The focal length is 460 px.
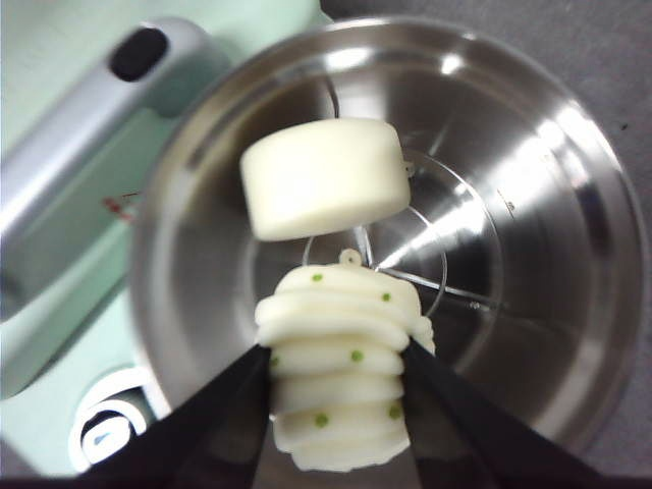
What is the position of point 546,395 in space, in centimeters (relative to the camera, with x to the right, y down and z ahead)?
(6.9, 5.0, 14.9)

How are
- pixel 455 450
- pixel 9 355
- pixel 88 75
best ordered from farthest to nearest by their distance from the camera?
pixel 9 355 > pixel 88 75 > pixel 455 450

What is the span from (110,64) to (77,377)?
0.14 meters

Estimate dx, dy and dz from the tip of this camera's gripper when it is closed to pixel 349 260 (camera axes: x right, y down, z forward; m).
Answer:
(0.004, -0.024, 0.020)

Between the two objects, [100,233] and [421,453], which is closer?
[421,453]

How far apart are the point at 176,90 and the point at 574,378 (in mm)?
174

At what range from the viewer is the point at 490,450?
7.1cm

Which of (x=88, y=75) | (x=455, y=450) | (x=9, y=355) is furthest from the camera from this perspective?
(x=9, y=355)

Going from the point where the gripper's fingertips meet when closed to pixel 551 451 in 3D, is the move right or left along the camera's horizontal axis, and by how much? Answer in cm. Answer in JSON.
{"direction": "right", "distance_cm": 3.3}

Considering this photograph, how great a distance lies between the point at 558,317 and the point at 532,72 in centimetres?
8.1

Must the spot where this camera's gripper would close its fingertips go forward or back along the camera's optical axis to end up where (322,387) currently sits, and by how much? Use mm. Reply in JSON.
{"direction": "back", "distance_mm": 20}

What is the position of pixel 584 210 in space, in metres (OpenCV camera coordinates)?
(0.080, -0.010, 0.148)

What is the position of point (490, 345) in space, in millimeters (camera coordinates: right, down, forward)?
(63, 41, 185)

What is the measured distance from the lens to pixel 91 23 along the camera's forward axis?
207mm

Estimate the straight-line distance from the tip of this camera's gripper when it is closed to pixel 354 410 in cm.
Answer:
2.3

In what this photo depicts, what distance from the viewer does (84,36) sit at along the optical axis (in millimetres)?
206

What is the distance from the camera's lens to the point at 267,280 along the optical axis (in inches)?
7.41

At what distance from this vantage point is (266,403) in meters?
0.11

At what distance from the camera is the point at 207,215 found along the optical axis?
0.17 metres

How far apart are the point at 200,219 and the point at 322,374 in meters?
0.09

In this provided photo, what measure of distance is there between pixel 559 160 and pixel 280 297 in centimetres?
10.2

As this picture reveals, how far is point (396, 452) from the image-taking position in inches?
4.20

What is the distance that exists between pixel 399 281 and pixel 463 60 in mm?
80

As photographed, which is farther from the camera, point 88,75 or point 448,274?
point 448,274

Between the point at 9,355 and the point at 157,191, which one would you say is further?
the point at 9,355

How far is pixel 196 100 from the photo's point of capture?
146mm

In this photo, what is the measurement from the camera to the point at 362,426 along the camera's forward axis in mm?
101
